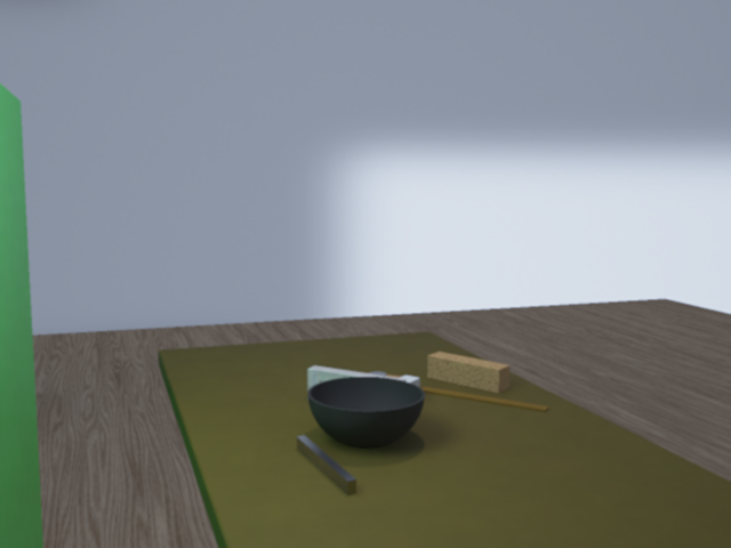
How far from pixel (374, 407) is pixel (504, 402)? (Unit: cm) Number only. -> 20.2
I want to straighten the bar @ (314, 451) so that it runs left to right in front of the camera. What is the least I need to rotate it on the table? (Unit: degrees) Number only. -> 63
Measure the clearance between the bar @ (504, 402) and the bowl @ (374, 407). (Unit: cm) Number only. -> 14.8
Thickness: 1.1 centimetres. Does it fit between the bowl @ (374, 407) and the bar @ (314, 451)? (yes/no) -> yes
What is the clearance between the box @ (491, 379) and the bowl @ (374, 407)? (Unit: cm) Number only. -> 20.2
